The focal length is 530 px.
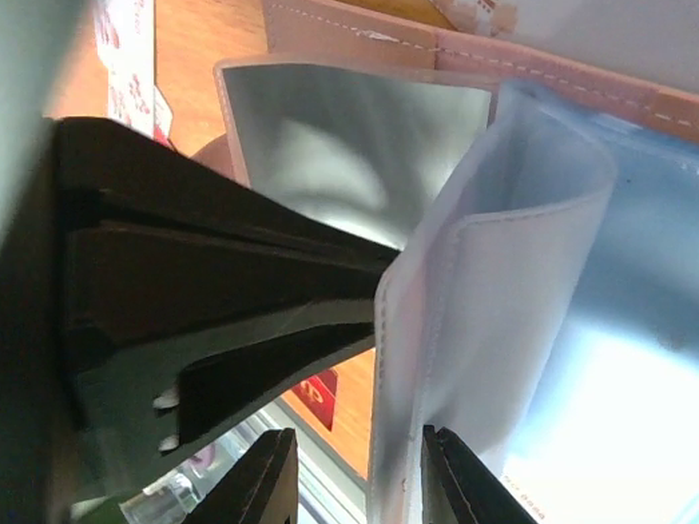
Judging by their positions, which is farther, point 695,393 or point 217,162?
point 217,162

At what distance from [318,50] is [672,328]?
0.10 meters

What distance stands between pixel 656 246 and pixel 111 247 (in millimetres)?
86

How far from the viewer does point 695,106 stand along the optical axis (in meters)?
0.08

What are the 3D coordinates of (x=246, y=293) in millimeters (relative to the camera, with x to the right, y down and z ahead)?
(-17, 5, 85)

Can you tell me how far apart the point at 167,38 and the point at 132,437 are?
0.550 feet

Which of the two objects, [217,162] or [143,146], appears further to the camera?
[217,162]

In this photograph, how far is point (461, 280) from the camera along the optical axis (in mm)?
79

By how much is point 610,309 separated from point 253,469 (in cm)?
7.0

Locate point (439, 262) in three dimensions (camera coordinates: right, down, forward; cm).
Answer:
(1.3, 0.0, 7.6)

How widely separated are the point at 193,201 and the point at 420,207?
0.06 metres

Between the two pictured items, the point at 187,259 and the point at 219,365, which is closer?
the point at 187,259

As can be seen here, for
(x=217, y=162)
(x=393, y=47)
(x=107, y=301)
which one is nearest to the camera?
(x=107, y=301)

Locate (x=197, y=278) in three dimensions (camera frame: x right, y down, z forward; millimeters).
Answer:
(-24, 3, 82)

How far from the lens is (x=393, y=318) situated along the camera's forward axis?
0.07 metres

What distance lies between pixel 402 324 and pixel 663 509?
0.272ft

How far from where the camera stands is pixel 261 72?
0.12 meters

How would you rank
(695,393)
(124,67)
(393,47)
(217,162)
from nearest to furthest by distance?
1. (695,393)
2. (393,47)
3. (217,162)
4. (124,67)

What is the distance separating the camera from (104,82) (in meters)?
0.28

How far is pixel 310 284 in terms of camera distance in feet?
0.32

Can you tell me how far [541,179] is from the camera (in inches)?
3.63

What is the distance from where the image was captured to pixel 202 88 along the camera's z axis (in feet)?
0.66

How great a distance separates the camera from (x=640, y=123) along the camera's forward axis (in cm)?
8.3
